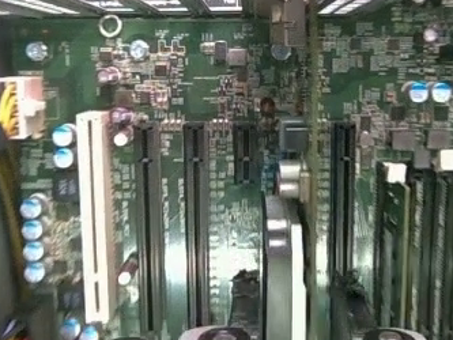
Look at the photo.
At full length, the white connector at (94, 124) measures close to 9 cm.
